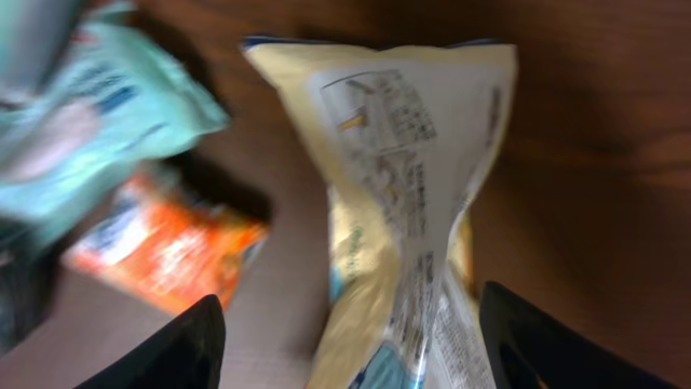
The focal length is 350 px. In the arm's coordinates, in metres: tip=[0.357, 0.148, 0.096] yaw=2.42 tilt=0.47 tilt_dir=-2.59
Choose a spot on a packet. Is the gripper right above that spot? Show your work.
Packet: at (171, 247)
Where the gripper would land: (315, 258)
Gap right in the image ≈ -0.064 m
Gap up in the image ≈ 0.013 m
Image right, in the arm's axes = (cos(yaw), sin(yaw)) = (cos(2.42), sin(2.42)) = (-0.751, 0.661)
Image up, in the arm's axes = (-sin(yaw), cos(yaw)) = (-0.661, -0.751)
Move = gap right × image right + gap up × image up = -0.064 × (-0.751, 0.661) + 0.013 × (-0.661, -0.751) = (0.039, -0.052) m
Goal = tip + move = (0.357, 0.148) + (0.039, -0.052) = (0.396, 0.096) m
Distance to move = √(0.039² + (-0.052)²) = 0.065 m
Lined up (within 0.02 m)? 0.065 ≥ 0.02, so no
